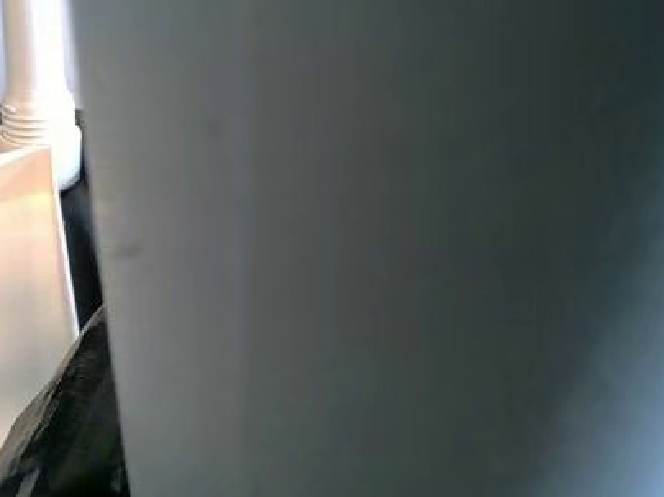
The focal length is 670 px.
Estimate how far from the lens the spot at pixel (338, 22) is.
4.4 centimeters
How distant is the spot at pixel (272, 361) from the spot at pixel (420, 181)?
1.9 centimeters
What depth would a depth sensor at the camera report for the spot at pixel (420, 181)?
4.7 centimeters
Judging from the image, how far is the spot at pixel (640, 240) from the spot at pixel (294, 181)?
2.5 centimeters
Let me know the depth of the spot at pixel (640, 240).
5.0 centimeters
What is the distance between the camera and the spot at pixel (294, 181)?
4.8 centimeters
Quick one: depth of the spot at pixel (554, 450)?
5.9 centimeters
